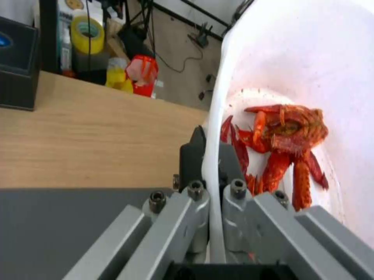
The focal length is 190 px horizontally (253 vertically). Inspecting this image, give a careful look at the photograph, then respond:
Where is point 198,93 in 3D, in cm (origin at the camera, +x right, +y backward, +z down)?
(14.0, -234.4, -44.5)

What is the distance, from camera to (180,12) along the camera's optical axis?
2712mm

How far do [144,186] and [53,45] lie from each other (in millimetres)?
469

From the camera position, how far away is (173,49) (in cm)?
247.2

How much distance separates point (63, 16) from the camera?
2.735ft

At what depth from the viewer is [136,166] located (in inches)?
20.75

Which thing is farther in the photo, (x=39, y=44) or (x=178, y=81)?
(x=178, y=81)

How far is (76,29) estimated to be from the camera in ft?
2.43

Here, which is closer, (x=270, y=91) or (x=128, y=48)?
(x=270, y=91)

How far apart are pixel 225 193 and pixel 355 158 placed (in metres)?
0.19

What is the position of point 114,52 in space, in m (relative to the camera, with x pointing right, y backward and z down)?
(-0.616, -1.602, -0.567)

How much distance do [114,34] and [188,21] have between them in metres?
1.44

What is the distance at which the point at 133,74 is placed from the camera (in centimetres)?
149.5

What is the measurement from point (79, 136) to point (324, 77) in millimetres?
510

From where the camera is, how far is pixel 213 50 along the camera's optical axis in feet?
10.11

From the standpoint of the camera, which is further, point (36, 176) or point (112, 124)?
point (112, 124)

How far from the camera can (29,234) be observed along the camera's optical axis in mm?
351
